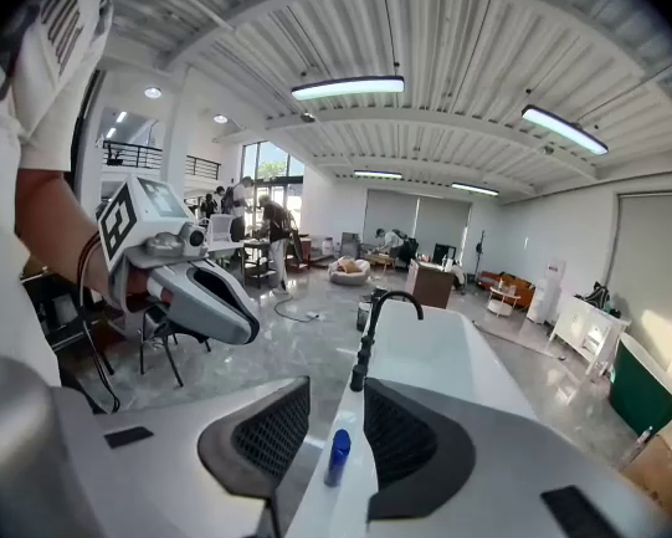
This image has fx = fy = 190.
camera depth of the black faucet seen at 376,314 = 0.80 m
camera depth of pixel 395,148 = 3.52 m
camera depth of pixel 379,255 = 5.58 m
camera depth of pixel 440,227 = 5.09 m
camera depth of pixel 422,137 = 2.84 m
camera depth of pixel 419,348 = 1.33 m
